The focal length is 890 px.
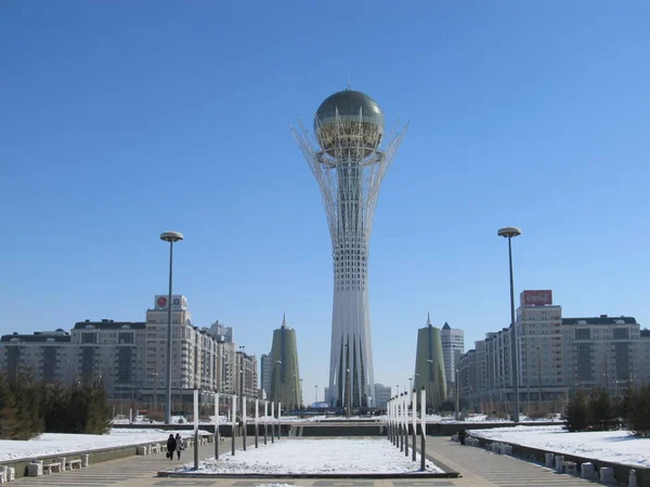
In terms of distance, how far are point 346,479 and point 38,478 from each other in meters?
7.40

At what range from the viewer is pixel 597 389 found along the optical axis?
4403cm

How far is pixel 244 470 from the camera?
2228cm

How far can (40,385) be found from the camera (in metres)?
40.4

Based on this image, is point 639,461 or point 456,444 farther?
point 456,444

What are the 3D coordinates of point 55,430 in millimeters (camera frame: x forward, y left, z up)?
(38406, 11632, -8074)

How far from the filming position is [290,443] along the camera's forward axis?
39.6 meters

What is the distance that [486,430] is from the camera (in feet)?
152

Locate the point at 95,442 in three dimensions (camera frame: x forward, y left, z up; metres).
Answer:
(32.28, 8.32, -7.22)

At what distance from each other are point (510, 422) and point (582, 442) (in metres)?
21.7

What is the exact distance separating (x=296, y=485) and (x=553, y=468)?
8605mm

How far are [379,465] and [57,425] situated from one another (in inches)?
778

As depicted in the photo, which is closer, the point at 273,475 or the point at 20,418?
the point at 273,475

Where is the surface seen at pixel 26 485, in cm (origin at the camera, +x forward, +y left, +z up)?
(1955, 656, -532)

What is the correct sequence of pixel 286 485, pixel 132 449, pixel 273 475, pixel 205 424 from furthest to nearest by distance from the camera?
pixel 205 424
pixel 132 449
pixel 273 475
pixel 286 485

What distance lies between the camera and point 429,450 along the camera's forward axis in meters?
33.5

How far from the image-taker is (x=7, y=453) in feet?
77.5

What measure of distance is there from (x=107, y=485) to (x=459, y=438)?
2304 centimetres

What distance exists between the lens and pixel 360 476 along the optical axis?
21109mm

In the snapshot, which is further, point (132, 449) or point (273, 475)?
point (132, 449)

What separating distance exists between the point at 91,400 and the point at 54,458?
50.6 feet

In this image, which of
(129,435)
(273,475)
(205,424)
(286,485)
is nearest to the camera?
(286,485)

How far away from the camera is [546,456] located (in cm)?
2516
